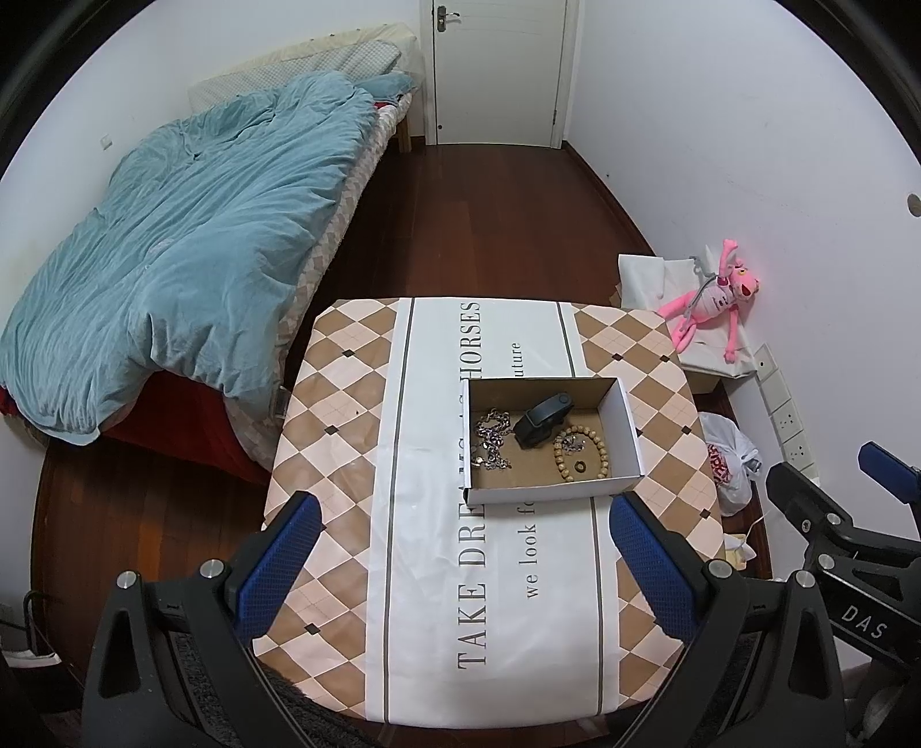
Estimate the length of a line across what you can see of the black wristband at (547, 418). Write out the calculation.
Actual size ≈ 7.4 cm
Edges: (516, 437), (572, 403)
Size in the image = √((572 - 516)² + (437 - 403)²) = 66 px
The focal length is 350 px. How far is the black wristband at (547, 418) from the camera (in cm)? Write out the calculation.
Depth = focal length · actual size / size in the image = 350 · 7.4 / 66 = 39.2 cm
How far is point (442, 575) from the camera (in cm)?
33.0
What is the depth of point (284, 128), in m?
0.836
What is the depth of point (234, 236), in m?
0.410
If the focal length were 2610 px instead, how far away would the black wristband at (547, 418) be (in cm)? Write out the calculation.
Depth = focal length · actual size / size in the image = 2610 · 7.4 / 66 = 292.6 cm
